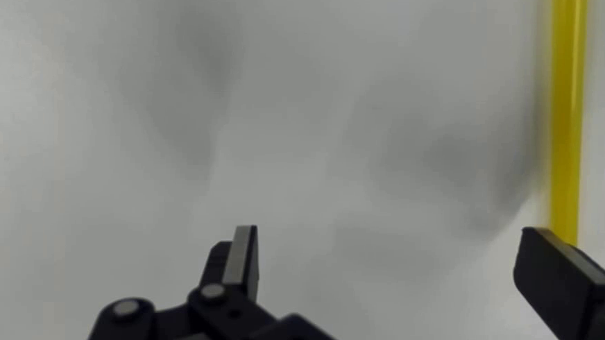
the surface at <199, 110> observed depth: 17.2 centimetres.
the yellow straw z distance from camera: 13.5 centimetres.
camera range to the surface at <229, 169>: 18.3 centimetres.
